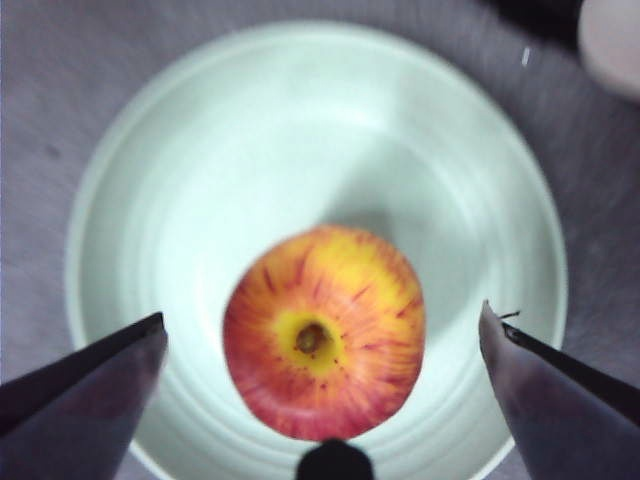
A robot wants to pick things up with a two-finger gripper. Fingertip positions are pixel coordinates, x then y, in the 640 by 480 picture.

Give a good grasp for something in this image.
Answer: [[227, 256], [441, 381]]

